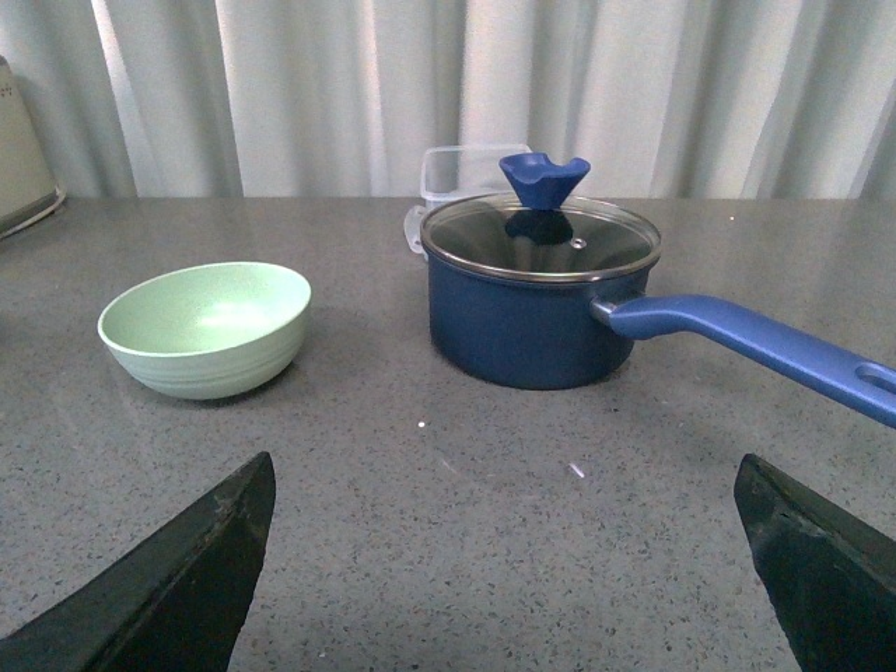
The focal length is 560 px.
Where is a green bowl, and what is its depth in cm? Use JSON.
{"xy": [200, 332], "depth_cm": 42.9}
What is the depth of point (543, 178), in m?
0.36
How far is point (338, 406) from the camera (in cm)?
37.2
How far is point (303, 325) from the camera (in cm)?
37.7
